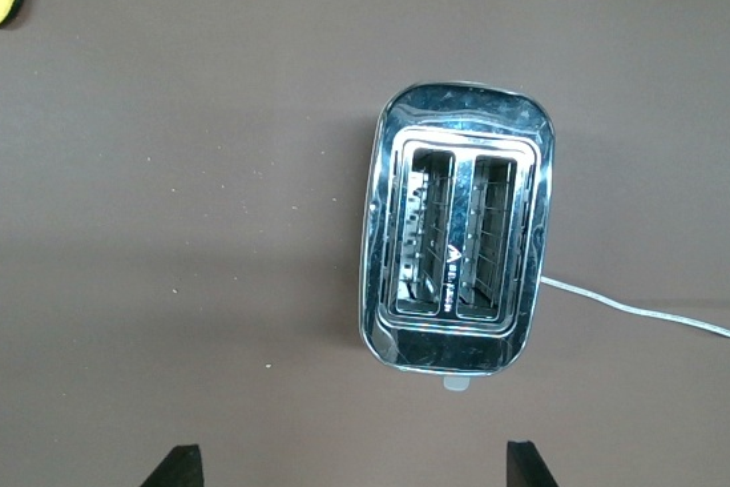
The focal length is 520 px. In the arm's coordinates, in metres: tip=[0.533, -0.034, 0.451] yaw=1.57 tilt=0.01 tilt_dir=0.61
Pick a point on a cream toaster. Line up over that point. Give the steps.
Cream toaster: at (455, 250)
Spot straight below the gripper: (370, 293)
Error right in the image ≈ 0.072 m
Error up in the image ≈ 0.036 m
Image right, in the arm's axes = (cos(yaw), sin(yaw)) = (cos(1.57), sin(1.57)) = (0.001, 1.000)
Image up, in the arm's axes = (-sin(yaw), cos(yaw)) = (-1.000, 0.001)
Move = error right * image right + error up * image up = 0.072 * (0.001, 1.000) + 0.036 * (-1.000, 0.001) = (-0.036, 0.072) m
Target = tip + move = (0.533, -0.034) + (-0.036, 0.072) = (0.497, 0.038) m
Distance to move = sqrt((-0.036)^2 + 0.072^2) = 0.080 m
Already lined up (within 0.02 m)? 0.080 >= 0.02, so no
